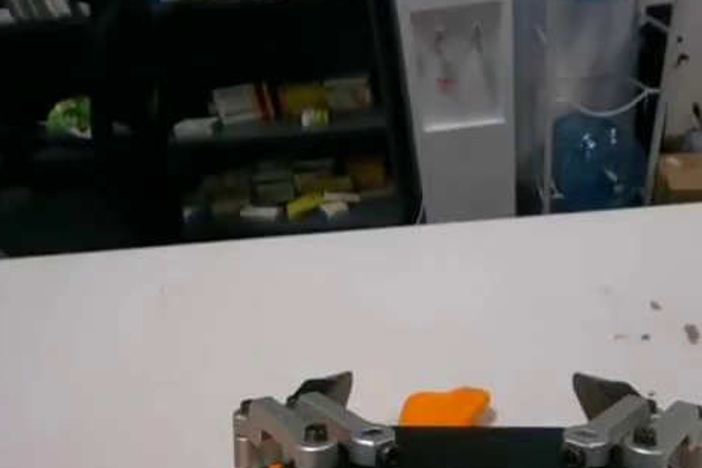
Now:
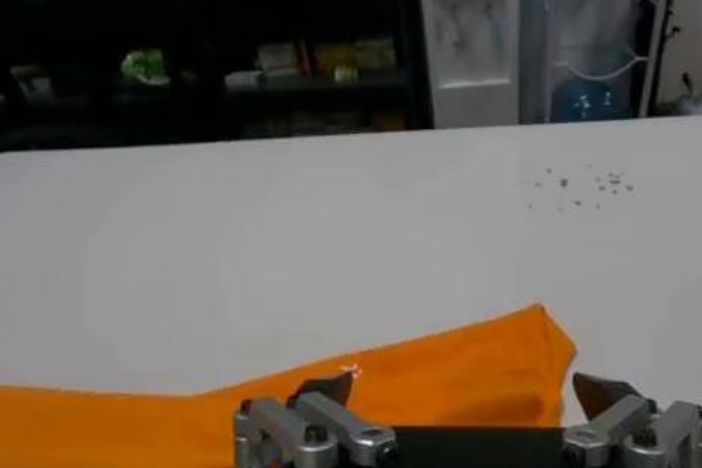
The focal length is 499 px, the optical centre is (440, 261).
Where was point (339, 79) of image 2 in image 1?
[307, 124]
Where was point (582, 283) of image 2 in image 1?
out of view
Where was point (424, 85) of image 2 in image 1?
[406, 128]
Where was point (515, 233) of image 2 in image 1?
out of view
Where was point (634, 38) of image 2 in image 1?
[637, 68]
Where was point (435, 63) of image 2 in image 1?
[418, 104]
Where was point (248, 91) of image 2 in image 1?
[201, 142]
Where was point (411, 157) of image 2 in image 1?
[415, 280]
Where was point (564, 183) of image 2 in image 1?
[697, 337]
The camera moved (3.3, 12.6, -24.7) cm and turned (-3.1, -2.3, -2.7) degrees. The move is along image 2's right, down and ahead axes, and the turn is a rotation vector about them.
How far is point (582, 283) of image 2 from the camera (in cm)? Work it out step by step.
Same point in image 1: out of view, so can't triangulate
Estimated depth ≈ 43.1 cm
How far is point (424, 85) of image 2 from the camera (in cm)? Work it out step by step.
Same point in image 1: (406, 128)
Lens distortion: small
Without the rotation = (406, 128) rotated by (3.1, 2.3, 2.7) degrees = (433, 98)
Parallax in y = 98 - 85 = 13 px
Pixels from centre = 98 - 261 = -163 px
Depth = (focal length × move down - pixels from centre × move ahead) / parallax = (499 × 12.6 - (-163) × (-24.7)) / 13 = (6287.4 - 4026.1) / 13 = 2261.3 / 13 = 173.9 cm
